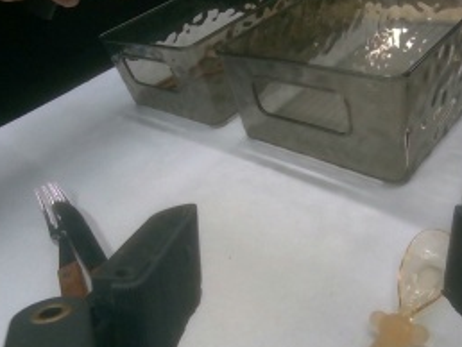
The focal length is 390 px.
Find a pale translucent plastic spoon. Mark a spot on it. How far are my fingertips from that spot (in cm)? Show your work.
Where the fingertips would meet: pixel (318, 225), depth ≈ 11.2 cm
Pale translucent plastic spoon: pixel (403, 335), depth ≈ 17.2 cm
Ahead = object depth - fingertip depth = 17.2 - 11.2 = 6.0 cm
Right of the fingertips ≈ 4.2 cm
Down from the fingertips ≈ 5.2 cm
Distance = √(ahead² + right² + down²) = √(6.0² + 4.2² + 5.2²) = 9.0 cm
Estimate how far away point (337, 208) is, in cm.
25.1
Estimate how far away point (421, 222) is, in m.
0.228
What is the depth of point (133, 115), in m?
0.416
